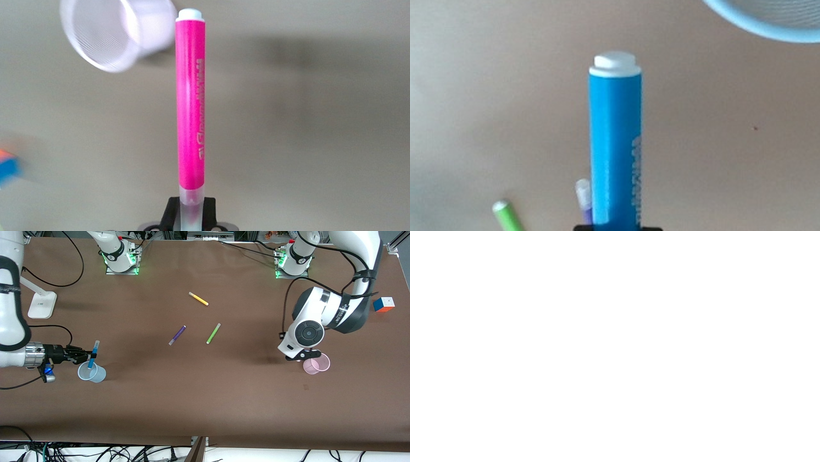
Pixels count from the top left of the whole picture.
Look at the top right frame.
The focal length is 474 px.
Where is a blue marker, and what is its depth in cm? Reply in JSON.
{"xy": [615, 169], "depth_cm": 13.1}
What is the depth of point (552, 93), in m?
0.437
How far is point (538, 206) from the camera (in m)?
0.612
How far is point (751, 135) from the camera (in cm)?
35.4
